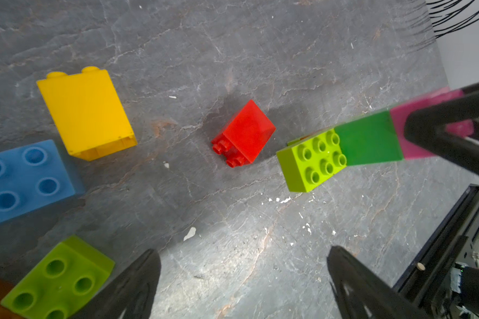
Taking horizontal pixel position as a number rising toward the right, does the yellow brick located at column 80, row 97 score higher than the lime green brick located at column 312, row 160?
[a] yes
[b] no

b

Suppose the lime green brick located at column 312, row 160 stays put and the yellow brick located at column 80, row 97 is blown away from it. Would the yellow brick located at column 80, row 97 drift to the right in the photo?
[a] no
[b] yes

a

